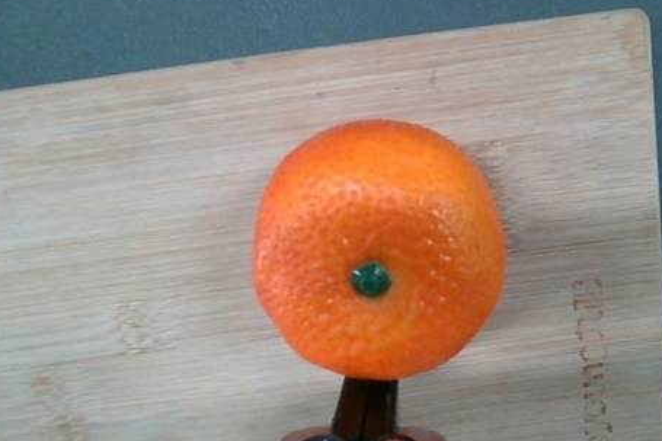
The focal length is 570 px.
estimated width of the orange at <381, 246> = 61 millimeters
